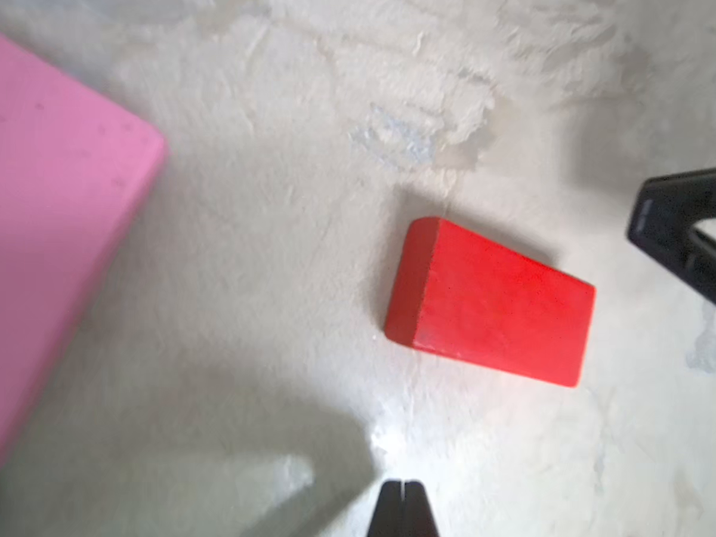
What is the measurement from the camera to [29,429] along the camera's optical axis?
7.6 cm

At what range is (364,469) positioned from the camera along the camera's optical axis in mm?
98

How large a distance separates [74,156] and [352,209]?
51mm

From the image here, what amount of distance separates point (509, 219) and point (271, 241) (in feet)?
0.23

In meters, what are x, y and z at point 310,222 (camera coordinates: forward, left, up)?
(0.092, 0.010, 0.010)

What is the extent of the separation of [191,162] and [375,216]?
0.131 feet

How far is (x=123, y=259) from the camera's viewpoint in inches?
3.20

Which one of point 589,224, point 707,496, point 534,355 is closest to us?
point 534,355

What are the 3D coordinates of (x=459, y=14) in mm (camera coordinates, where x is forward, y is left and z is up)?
(106, -28, 64)

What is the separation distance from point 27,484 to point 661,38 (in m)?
0.22

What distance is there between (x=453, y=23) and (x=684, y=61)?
0.381 feet

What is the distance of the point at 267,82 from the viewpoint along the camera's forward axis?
8.8 cm

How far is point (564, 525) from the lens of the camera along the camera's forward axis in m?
0.13

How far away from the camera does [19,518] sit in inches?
2.97

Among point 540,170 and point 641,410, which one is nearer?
point 540,170

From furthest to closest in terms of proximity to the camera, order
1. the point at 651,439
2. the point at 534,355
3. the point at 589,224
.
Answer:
the point at 651,439
the point at 589,224
the point at 534,355

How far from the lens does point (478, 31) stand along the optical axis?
0.357 feet

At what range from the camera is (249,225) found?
88 millimetres

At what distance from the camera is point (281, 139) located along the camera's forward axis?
0.295 feet

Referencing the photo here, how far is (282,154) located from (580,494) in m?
0.14

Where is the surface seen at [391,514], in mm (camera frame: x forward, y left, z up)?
(81, -7, -47)

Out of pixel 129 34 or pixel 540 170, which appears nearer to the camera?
pixel 129 34

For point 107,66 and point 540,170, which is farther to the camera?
point 540,170
